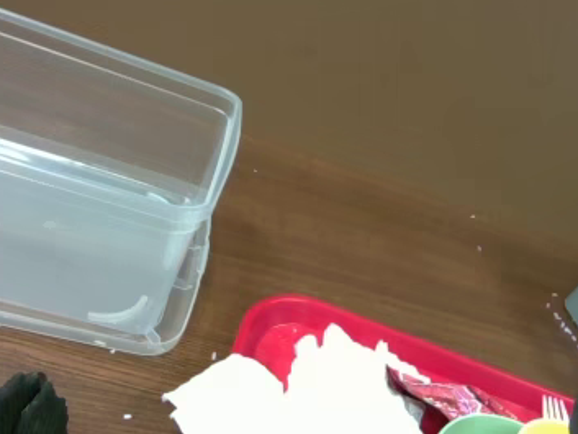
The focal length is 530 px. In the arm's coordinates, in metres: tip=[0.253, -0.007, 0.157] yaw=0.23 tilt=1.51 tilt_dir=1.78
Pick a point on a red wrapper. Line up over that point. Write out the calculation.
Red wrapper: pixel (457, 400)
Where the gripper would land: below the image
Error right in the image ≈ 0.153 m
Error up in the image ≈ 0.167 m
Image right, in the arm's axes = (cos(yaw), sin(yaw)) = (cos(0.23), sin(0.23)) = (0.974, 0.228)
Image up, in the arm's axes = (-sin(yaw), cos(yaw)) = (-0.228, 0.974)
Move = error right × image right + error up × image up = 0.153 × (0.974, 0.228) + 0.167 × (-0.228, 0.974) = (0.111, 0.198) m
New position = tip + move = (0.253, -0.007) + (0.111, 0.198) = (0.364, 0.191) m
Length of the move = √(0.111² + 0.198²) = 0.227 m
Lined up already (within 0.02 m)? 0.227 ≥ 0.02, so no
